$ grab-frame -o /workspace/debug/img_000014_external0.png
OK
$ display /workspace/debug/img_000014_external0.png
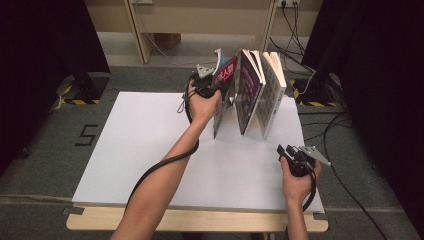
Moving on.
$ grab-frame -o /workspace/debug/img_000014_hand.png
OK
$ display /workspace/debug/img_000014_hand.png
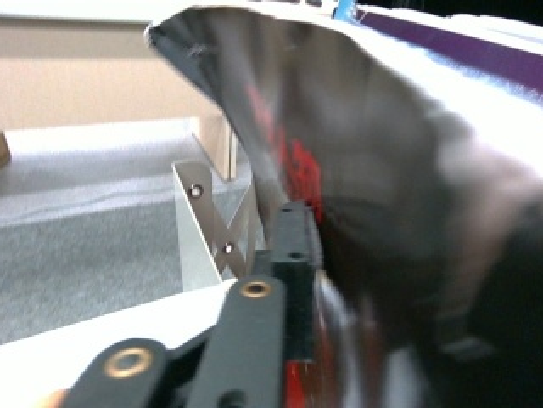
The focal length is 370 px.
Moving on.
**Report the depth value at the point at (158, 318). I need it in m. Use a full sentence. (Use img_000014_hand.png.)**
The distance from the camera to the point at (158, 318) is 0.3 m.

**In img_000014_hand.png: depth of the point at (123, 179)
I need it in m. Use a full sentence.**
The depth at the point at (123, 179) is 1.7 m.

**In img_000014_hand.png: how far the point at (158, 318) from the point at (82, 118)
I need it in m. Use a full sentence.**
The point at (82, 118) lies at a distance from the point at (158, 318) of about 1.2 m.

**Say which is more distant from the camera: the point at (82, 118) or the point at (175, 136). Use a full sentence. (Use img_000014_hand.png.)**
Seen from the camera, of the point at (82, 118) and the point at (175, 136) the further one is the point at (175, 136).

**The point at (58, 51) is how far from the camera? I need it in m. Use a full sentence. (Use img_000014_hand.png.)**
The point at (58, 51) has a depth from the camera of 1.2 m.

